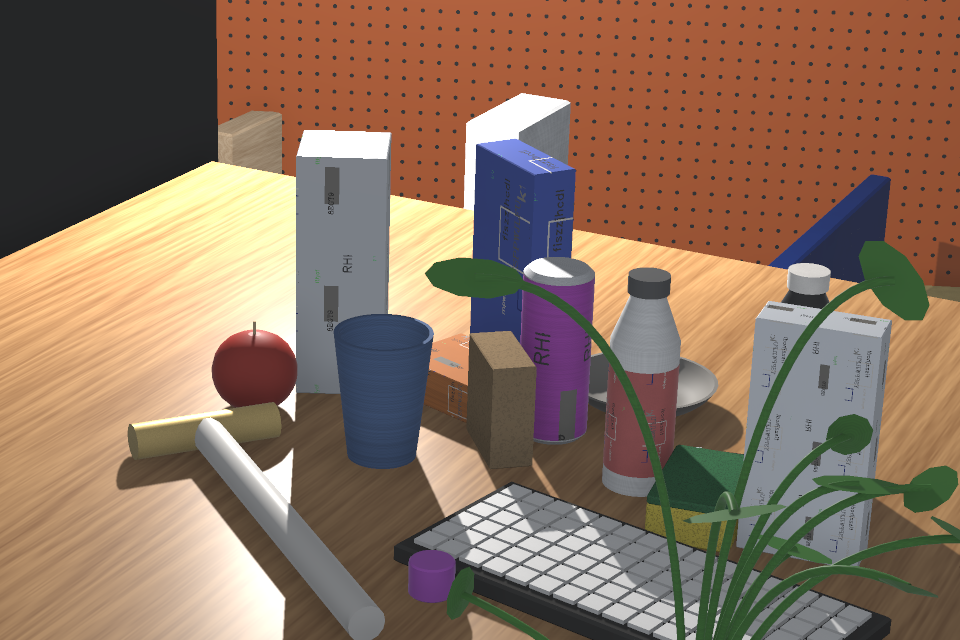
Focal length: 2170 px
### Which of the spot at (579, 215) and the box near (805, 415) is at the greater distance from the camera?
the spot at (579, 215)

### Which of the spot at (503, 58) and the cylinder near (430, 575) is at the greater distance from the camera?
the spot at (503, 58)

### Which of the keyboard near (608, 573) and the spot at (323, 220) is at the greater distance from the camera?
the spot at (323, 220)

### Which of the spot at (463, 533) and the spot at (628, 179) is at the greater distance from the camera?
the spot at (628, 179)

